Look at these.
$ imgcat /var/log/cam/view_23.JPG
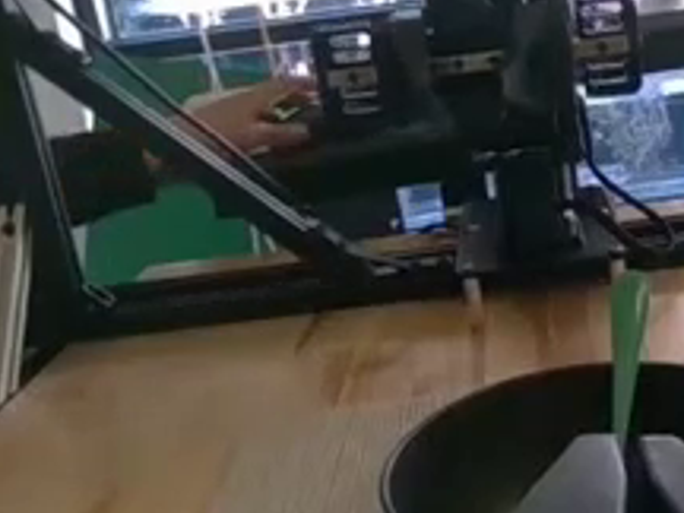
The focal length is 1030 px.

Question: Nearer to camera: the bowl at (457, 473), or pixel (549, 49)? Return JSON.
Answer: {"answer": "bowl at (457, 473)"}

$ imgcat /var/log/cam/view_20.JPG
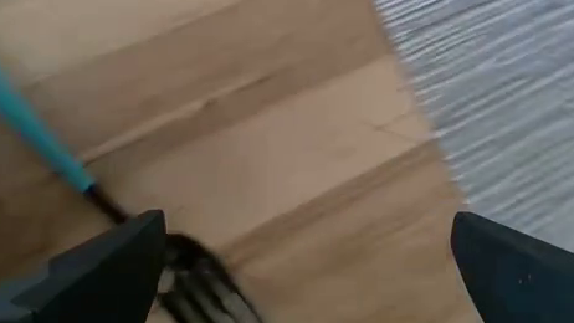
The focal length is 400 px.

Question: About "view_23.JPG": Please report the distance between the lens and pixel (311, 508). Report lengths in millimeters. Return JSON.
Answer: {"answer_mm": 497}

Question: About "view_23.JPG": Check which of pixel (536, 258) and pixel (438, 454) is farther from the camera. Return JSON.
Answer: {"answer": "pixel (536, 258)"}

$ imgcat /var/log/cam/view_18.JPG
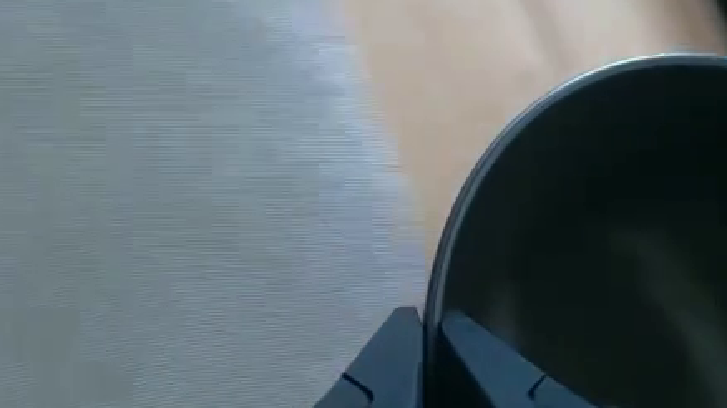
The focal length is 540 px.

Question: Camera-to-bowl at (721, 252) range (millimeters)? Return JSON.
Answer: {"answer_mm": 140}

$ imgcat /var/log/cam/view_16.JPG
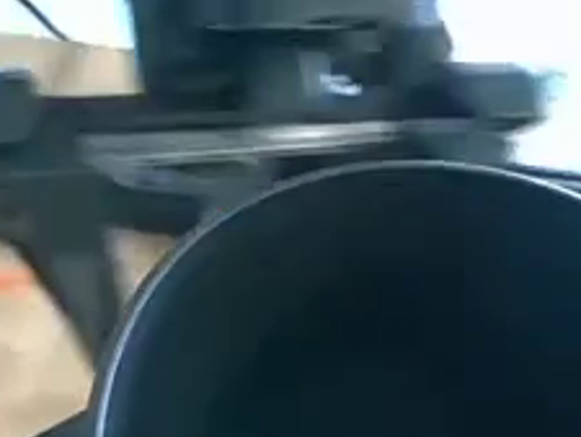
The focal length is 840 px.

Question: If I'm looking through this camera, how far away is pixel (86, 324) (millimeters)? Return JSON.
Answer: {"answer_mm": 212}

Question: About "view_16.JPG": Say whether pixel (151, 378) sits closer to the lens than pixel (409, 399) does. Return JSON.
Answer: {"answer": true}

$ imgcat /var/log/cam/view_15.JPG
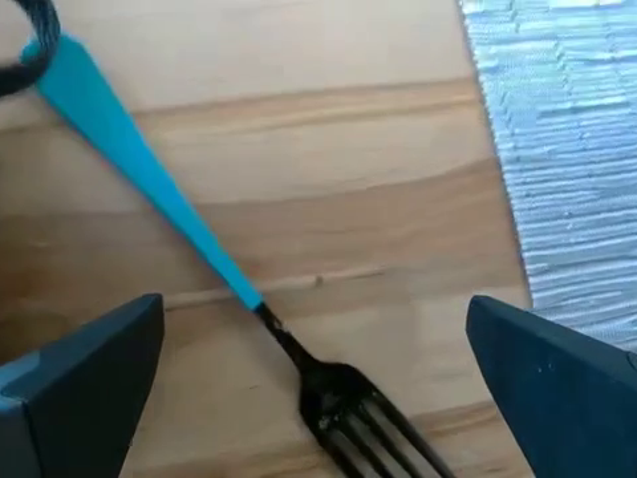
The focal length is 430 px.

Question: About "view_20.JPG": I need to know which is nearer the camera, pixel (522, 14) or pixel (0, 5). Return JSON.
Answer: {"answer": "pixel (0, 5)"}

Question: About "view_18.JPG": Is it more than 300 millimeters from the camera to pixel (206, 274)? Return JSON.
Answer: {"answer": false}

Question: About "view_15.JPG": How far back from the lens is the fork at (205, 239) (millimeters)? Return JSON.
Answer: {"answer_mm": 123}

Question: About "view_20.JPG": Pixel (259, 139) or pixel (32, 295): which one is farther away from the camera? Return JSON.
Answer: {"answer": "pixel (259, 139)"}

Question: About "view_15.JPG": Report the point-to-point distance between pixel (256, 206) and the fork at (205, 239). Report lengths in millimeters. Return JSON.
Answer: {"answer_mm": 18}

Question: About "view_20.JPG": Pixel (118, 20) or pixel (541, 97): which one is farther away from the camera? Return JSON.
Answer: {"answer": "pixel (541, 97)"}

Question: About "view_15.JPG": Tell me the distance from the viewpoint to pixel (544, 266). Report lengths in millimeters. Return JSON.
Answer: {"answer_mm": 142}

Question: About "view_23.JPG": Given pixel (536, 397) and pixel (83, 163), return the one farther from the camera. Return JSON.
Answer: {"answer": "pixel (83, 163)"}

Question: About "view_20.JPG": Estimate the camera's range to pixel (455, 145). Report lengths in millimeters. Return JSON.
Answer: {"answer_mm": 143}

